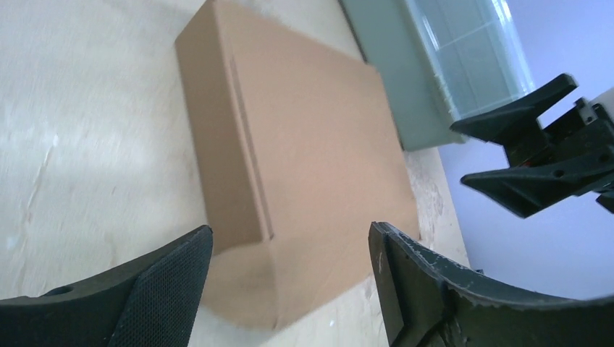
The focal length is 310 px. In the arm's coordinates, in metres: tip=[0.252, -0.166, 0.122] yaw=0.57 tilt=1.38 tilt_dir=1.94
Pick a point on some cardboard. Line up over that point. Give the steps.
Cardboard: at (301, 163)
Going straight down, the gripper lands at: (180, 258)
Gap right in the image: about 0.055 m
Gap up in the image: about 0.074 m
Image right, in the arm's axes = (cos(yaw), sin(yaw)) = (cos(0.57), sin(0.57)) = (0.842, 0.540)
Image up, in the arm's axes = (-sin(yaw), cos(yaw)) = (-0.540, 0.842)
Move = gap right * image right + gap up * image up = 0.055 * (0.842, 0.540) + 0.074 * (-0.540, 0.842) = (0.006, 0.092) m
Target = tip + move = (0.252, -0.166) + (0.006, 0.092) = (0.258, -0.074) m
Length of the move = sqrt(0.006^2 + 0.092^2) = 0.092 m
Already lined up (within 0.02 m)? 0.092 >= 0.02, so no
